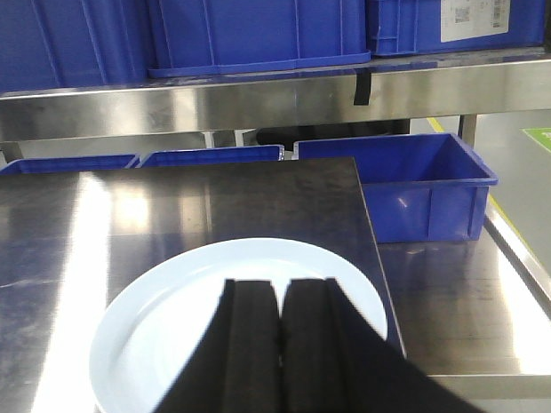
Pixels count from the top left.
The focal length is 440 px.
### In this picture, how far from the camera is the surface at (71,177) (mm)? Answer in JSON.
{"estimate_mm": 576}

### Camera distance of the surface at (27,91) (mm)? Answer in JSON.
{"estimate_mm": 635}

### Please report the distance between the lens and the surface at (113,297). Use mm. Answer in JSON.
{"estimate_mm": 342}

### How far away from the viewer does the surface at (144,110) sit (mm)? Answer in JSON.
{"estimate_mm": 558}

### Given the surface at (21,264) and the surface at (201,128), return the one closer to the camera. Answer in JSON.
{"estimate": "surface at (21,264)"}

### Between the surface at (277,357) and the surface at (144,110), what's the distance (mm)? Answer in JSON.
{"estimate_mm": 524}

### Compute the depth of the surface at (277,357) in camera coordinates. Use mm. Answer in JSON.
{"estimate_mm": 86}

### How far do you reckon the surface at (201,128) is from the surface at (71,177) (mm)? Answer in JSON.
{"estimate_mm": 181}

